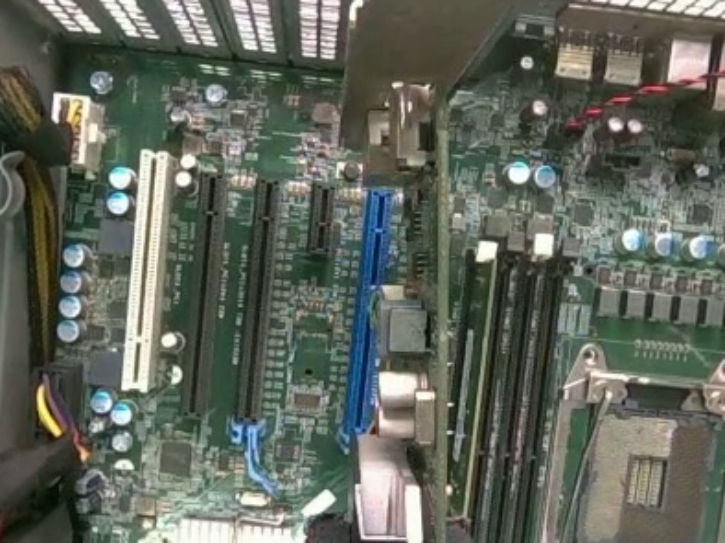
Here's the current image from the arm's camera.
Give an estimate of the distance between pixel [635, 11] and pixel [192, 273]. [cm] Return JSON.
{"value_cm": 17.6}
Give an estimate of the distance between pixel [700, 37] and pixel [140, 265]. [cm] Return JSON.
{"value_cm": 20.9}
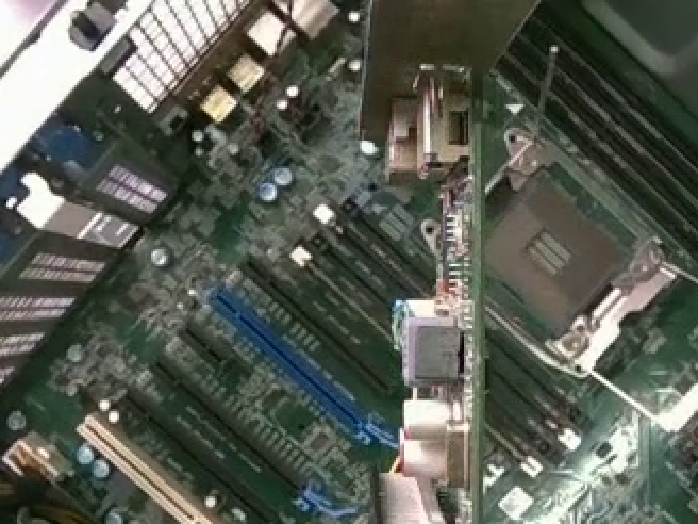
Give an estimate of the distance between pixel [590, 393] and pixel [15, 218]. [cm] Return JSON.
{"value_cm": 25.6}
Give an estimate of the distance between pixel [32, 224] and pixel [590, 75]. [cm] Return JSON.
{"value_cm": 25.0}
